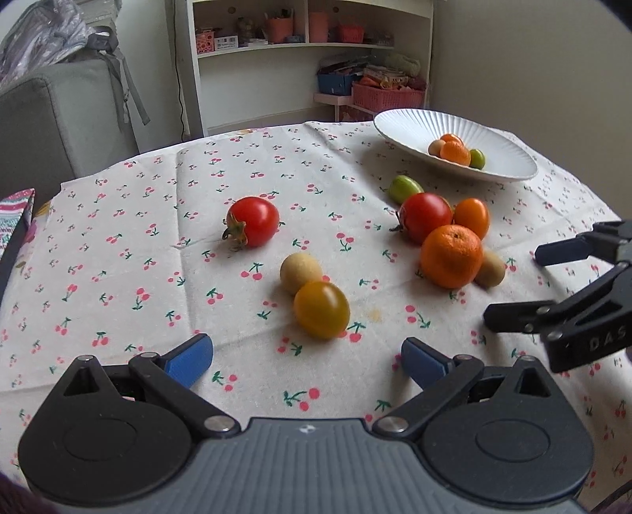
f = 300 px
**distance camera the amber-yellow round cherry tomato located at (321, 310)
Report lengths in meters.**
0.148 meters

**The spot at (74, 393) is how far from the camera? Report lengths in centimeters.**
6.5 centimeters

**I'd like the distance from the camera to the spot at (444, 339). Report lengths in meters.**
0.155 meters

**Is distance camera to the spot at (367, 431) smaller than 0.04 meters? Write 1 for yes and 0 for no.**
0

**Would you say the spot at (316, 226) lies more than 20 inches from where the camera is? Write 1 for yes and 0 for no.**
0

